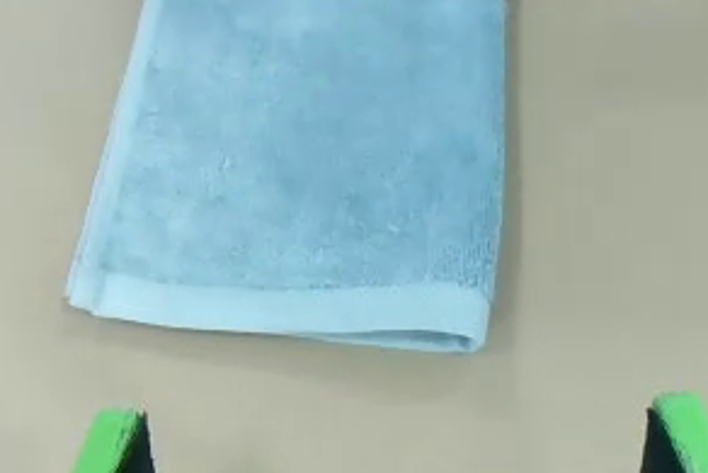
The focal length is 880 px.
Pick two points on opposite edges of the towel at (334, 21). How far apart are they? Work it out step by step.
Actual span ≈ 16.5 cm
Edge pixels: (145, 4), (502, 37)
Span in the image = √((502 − 145)² + (37 − 4)²) = 359 px
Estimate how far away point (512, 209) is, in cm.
36.3
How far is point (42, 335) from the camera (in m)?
0.33
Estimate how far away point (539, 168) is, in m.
0.37
